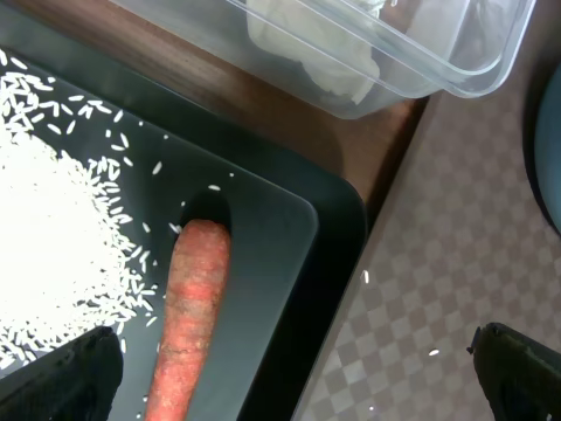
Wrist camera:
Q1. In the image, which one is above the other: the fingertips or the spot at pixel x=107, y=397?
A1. The fingertips.

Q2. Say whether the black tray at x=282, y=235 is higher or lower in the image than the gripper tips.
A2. Higher.

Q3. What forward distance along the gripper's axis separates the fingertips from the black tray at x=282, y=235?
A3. 11.3 centimeters.

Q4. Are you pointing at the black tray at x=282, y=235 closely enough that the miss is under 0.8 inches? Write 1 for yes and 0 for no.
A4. 0

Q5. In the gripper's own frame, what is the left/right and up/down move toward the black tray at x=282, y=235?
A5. 0.7 centimeters to the left, 3.3 centimeters down.

